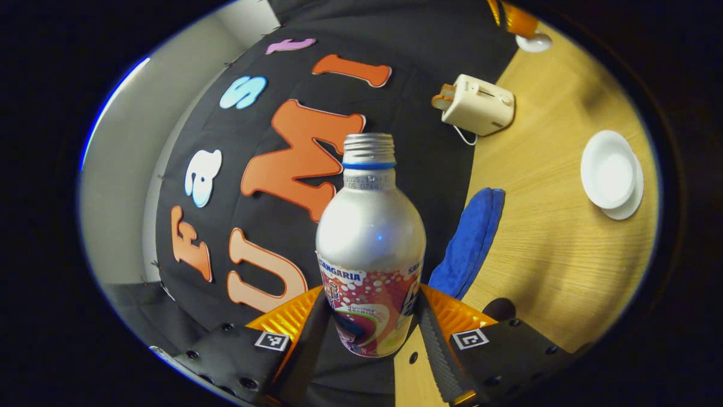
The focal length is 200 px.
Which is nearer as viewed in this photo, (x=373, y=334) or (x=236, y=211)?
(x=373, y=334)

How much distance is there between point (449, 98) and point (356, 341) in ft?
1.97

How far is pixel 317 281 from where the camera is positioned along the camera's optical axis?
0.48 metres

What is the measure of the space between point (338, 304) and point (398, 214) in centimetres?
7.1

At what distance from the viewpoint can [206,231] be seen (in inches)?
19.29

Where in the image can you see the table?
[547,251]

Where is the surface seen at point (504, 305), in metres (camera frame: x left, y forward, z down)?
(-0.227, 0.202, 0.184)

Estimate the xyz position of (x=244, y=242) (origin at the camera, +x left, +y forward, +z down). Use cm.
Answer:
(34.7, 48.7, 12.9)

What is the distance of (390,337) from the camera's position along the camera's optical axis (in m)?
0.10

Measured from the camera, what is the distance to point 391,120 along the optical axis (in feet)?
1.76

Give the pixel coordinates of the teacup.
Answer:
[610, 169]

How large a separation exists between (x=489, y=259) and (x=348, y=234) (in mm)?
367

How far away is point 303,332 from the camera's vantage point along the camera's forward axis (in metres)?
0.08

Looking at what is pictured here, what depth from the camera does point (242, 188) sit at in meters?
0.50

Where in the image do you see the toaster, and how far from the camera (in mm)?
[476, 105], 336 mm

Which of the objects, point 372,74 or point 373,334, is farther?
point 372,74

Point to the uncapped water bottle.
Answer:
[370,251]

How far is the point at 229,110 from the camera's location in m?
0.55

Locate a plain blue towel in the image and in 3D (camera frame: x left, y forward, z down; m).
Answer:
(470,243), at (-0.239, 0.370, 0.099)

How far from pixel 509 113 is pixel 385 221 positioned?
49.4 centimetres

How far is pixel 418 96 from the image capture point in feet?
1.82
